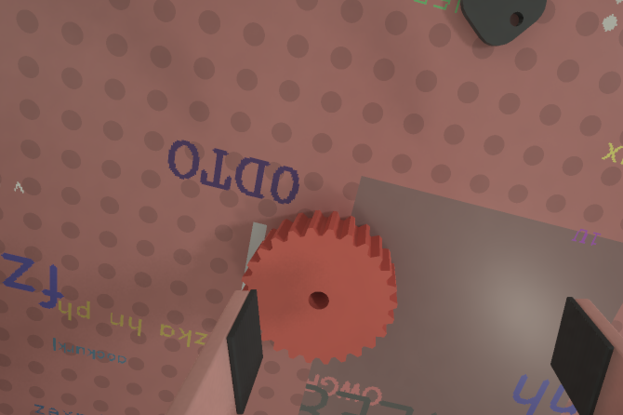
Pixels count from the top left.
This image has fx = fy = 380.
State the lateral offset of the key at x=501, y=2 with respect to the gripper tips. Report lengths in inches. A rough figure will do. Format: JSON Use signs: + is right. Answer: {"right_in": 1}
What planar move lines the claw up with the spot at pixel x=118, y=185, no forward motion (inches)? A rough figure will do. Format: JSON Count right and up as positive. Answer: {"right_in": -4, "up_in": 0}
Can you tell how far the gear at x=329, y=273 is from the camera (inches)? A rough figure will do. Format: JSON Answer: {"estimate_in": 5}
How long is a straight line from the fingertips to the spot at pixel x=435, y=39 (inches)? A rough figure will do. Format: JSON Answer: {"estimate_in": 3}
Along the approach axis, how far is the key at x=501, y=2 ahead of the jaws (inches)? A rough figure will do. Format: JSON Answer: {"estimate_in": 2}
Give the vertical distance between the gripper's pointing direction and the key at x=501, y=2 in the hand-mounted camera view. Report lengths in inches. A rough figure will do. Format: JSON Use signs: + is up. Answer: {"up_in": 3}
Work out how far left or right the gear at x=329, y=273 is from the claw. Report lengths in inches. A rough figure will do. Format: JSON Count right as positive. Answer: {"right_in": -1}
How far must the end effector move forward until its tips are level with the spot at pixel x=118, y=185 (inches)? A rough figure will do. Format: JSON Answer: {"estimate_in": 2}
